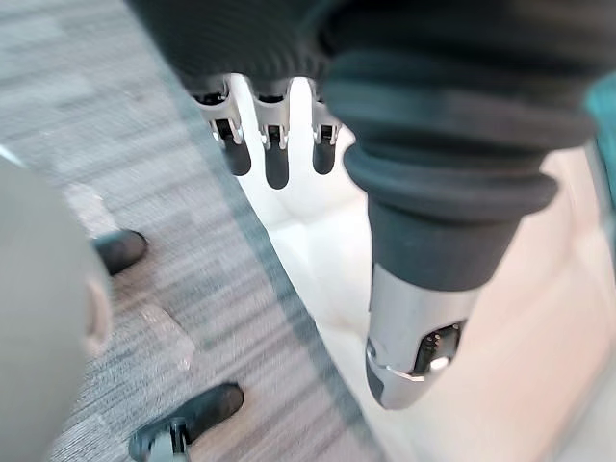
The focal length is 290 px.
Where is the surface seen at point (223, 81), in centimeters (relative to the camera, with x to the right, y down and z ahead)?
(-2.9, -4.9, 9.2)

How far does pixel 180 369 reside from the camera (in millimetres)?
544

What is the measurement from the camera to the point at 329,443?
0.632 meters

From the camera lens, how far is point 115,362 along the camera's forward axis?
506mm

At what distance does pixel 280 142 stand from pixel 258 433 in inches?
24.13

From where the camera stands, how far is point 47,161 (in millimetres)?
507

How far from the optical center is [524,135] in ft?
0.160

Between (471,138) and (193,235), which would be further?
(193,235)

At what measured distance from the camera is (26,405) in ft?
0.293

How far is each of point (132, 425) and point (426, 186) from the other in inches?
25.90

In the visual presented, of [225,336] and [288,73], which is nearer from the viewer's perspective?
[288,73]

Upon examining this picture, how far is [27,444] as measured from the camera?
90 mm

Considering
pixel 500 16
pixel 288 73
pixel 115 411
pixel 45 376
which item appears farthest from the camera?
pixel 115 411

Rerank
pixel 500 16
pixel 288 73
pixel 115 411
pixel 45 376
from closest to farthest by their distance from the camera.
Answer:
pixel 500 16 < pixel 288 73 < pixel 45 376 < pixel 115 411

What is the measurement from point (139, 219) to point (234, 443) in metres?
0.461

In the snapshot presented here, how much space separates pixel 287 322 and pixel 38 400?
0.552 meters

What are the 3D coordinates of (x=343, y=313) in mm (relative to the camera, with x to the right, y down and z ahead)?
(40, 109, 424)

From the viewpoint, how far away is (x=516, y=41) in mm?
41

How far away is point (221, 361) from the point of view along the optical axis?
1.875 ft

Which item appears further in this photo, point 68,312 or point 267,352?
point 267,352

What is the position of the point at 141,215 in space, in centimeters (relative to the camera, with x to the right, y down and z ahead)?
(-32.0, -4.3, 53.9)

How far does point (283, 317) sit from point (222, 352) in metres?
0.137

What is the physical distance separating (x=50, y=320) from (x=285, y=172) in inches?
5.14
